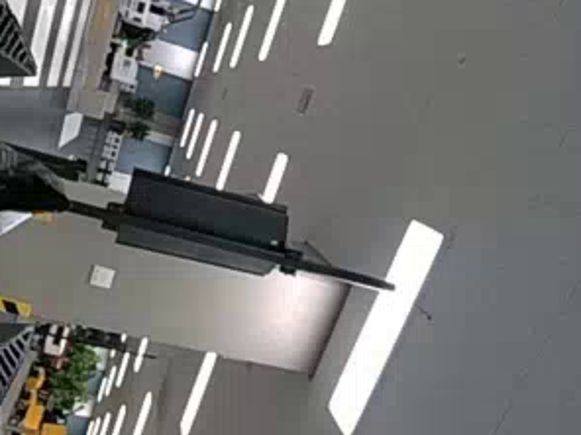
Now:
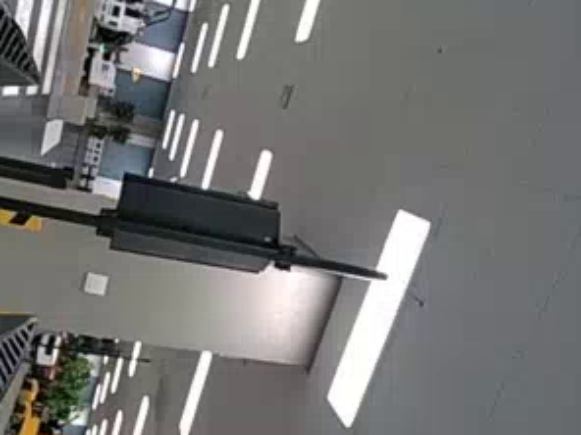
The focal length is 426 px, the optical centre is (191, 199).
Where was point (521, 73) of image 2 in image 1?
[546, 86]
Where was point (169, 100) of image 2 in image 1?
[189, 99]
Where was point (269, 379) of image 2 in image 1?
[272, 383]
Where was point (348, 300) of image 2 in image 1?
[355, 309]
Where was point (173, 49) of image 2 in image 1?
[196, 48]
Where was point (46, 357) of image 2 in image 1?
[53, 347]
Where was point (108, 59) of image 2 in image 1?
[131, 55]
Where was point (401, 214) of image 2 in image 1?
[414, 225]
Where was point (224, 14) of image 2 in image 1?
[249, 15]
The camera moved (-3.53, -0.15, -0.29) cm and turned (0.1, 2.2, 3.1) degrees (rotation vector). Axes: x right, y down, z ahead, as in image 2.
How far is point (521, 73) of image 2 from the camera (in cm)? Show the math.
Match in image 1: (546, 86)
Lens distortion: small
Corrected for the turn = (546, 86) rotated by (-0.1, -2.2, -3.1) degrees = (513, 72)
Parallax in x = 513 - 521 = -8 px, too small to triangulate
Depth: about 176.8 cm
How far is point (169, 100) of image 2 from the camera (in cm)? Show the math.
Match in image 1: (189, 99)
Lens distortion: small
Corrected for the turn = (189, 99) rotated by (-0.1, -2.2, -3.1) degrees = (167, 100)
Parallax in x = 167 - 169 = -2 px, too small to triangulate
Depth: about 921.0 cm
